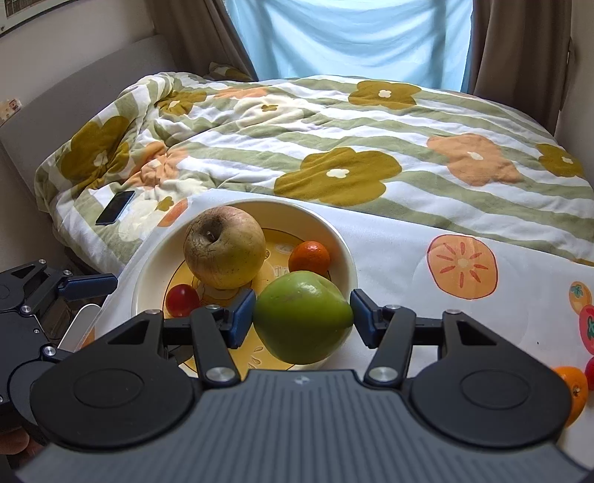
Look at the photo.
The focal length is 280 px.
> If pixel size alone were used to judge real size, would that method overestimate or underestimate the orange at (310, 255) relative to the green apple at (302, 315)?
underestimate
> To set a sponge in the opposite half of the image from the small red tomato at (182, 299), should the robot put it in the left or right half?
right
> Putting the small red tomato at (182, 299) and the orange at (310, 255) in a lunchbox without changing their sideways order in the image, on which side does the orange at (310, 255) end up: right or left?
right
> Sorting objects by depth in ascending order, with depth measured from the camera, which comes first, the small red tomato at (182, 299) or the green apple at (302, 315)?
the green apple
